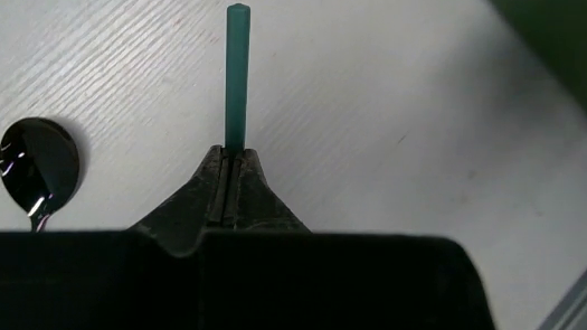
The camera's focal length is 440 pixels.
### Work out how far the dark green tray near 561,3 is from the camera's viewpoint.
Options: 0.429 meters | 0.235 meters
0.235 meters

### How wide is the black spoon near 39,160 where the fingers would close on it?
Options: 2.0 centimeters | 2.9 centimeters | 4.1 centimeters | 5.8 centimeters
4.1 centimeters

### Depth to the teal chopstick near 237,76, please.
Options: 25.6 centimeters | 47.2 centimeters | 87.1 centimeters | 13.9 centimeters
13.9 centimeters

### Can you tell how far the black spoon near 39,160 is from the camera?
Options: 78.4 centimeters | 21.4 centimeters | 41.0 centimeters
21.4 centimeters

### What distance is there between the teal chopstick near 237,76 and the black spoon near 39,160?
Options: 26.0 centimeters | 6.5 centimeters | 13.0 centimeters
13.0 centimeters

